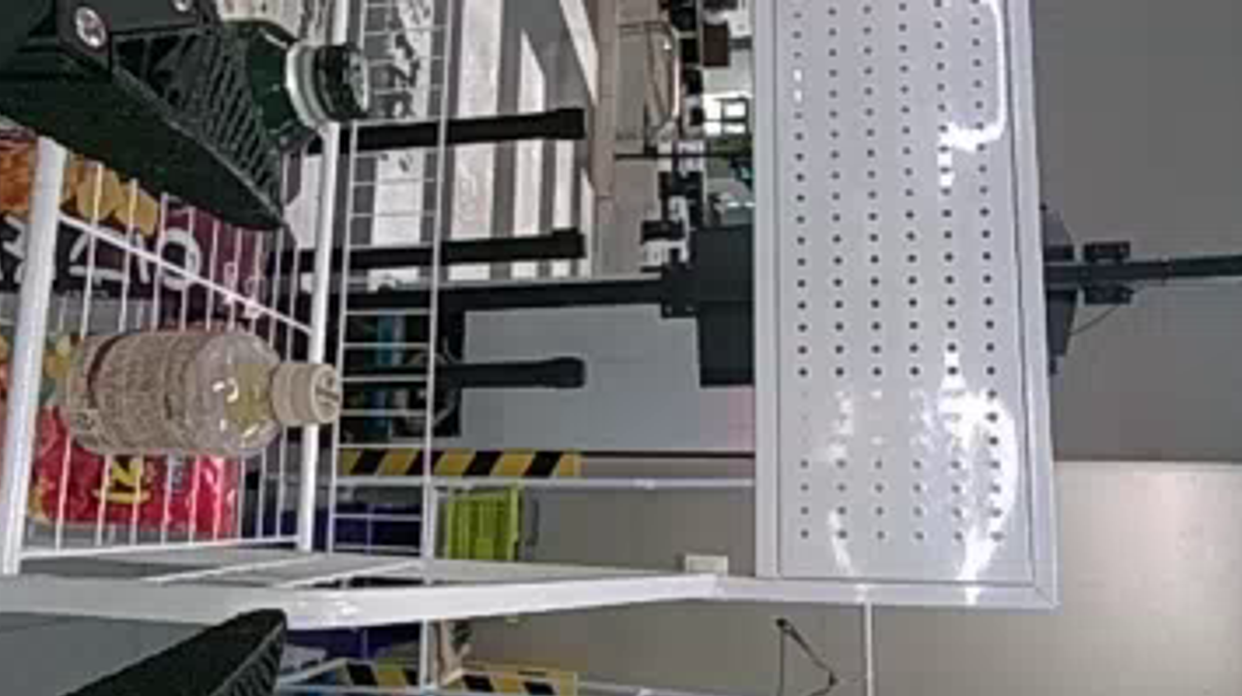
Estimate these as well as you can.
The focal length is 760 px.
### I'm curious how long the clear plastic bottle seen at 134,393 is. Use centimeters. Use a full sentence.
Based on the photo, the length of the clear plastic bottle seen at 134,393 is estimated at 13.7 cm.

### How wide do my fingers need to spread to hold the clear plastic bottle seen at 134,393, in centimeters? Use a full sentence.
The width of the clear plastic bottle seen at 134,393 is 5.8 cm.

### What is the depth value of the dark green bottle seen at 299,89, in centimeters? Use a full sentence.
Seen from the camera, the dark green bottle seen at 299,89 lies at a depth of 38.4 cm.

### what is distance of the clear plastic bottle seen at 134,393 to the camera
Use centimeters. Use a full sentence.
From the viewpoint of this photo, the clear plastic bottle seen at 134,393 is 35.4 cm away.

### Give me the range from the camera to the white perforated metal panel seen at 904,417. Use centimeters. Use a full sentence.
Relative to the camera, the white perforated metal panel seen at 904,417 sits at a depth of 51.8 cm.

